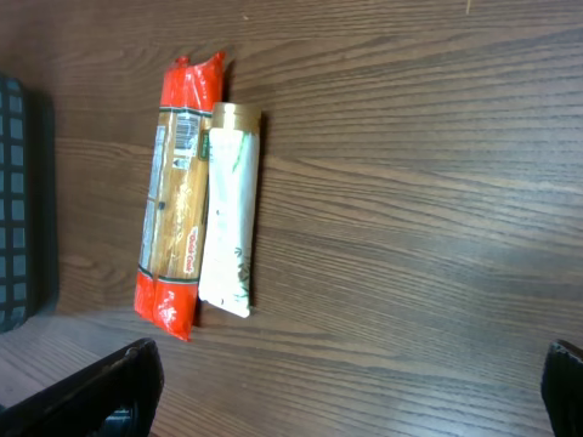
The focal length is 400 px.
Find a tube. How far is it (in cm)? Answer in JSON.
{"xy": [233, 135], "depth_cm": 37.9}
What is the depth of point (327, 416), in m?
0.377
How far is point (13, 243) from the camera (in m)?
0.546
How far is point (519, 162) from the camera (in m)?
0.312
